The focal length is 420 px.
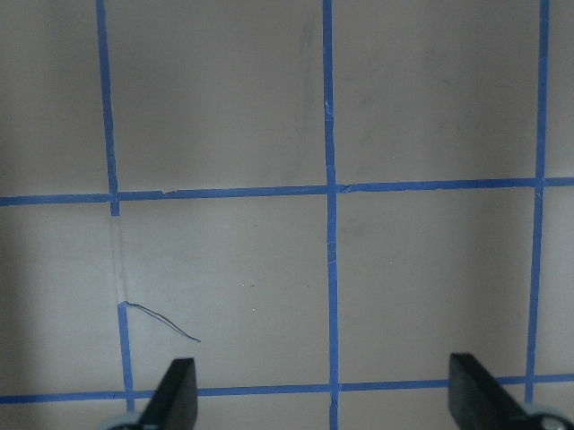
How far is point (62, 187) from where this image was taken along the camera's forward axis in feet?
1.54

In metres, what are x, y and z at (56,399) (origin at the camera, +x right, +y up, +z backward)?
(-0.279, -0.222, -0.500)

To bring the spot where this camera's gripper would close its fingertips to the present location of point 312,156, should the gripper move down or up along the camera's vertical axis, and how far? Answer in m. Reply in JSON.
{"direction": "up", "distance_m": 0.124}

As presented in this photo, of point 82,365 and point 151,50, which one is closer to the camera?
point 151,50

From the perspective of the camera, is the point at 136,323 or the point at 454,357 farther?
the point at 136,323

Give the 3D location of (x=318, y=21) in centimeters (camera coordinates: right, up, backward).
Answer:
(3.2, 21.0, -45.0)

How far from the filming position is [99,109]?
45.9 cm

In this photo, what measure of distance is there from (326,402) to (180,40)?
45.0 cm

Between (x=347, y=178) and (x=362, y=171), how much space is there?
0.062 feet

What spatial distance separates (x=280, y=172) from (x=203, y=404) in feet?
0.96

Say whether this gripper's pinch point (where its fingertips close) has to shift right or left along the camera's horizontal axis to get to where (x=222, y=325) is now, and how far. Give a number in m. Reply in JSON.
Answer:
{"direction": "left", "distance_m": 0.089}

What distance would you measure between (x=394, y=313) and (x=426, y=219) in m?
0.12

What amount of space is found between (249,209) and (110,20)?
252 mm

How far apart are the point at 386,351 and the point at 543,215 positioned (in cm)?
24.2

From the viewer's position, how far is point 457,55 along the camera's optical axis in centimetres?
45.6

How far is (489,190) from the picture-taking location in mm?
475

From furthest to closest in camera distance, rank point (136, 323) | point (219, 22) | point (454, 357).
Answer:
point (136, 323), point (219, 22), point (454, 357)

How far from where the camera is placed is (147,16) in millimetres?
447

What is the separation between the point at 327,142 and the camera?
0.47m

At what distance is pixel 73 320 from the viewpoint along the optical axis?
0.49 metres

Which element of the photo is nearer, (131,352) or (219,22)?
(219,22)

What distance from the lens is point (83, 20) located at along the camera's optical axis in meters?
0.45

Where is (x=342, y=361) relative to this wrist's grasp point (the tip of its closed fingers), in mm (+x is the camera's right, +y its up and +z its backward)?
(52, -117, -338)

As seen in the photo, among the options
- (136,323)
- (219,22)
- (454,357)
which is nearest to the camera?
(454,357)

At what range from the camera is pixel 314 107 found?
0.46m

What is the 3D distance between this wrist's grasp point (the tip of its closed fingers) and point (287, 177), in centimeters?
32.6

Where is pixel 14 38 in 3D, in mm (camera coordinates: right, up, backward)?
(-297, 192, -448)
